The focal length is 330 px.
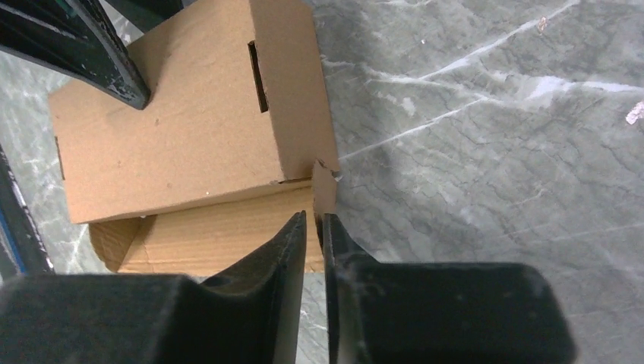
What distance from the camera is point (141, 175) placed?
0.180 metres

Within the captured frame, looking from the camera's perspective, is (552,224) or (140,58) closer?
(552,224)

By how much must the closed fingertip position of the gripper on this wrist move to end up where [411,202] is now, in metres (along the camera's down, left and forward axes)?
(-0.008, -0.047, 0.014)

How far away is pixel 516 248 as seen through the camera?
143 mm

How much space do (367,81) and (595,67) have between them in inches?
3.67

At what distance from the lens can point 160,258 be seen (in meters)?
0.229

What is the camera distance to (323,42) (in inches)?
6.98

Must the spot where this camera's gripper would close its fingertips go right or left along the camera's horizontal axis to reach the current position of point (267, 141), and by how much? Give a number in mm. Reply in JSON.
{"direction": "left", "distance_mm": 19}

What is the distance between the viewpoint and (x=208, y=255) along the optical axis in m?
0.210

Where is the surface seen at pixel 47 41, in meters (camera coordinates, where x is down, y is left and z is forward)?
(-0.065, 0.131, 0.153)

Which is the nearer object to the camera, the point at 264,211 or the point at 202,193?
the point at 202,193

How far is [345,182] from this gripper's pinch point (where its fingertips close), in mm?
38

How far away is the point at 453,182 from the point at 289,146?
7.7 centimetres

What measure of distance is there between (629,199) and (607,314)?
0.047 metres

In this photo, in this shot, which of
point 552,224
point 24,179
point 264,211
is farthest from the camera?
point 24,179

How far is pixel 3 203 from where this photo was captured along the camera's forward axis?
0.394 m

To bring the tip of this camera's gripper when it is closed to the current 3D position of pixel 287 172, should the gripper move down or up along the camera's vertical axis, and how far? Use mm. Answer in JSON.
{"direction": "up", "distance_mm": 22}

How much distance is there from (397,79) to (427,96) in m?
0.018

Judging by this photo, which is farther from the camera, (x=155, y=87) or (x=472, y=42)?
(x=155, y=87)

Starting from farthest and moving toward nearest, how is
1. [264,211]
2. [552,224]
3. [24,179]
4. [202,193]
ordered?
[24,179]
[264,211]
[202,193]
[552,224]

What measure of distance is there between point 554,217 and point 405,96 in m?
0.083

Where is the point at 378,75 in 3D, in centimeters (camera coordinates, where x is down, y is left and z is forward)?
(-5.3, -2.5, 16.5)

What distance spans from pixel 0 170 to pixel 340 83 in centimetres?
45.3

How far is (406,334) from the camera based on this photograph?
3.0 cm

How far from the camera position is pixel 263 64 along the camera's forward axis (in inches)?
5.35

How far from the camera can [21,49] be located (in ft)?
0.491

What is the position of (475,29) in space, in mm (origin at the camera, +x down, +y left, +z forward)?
(-66, -64, 143)
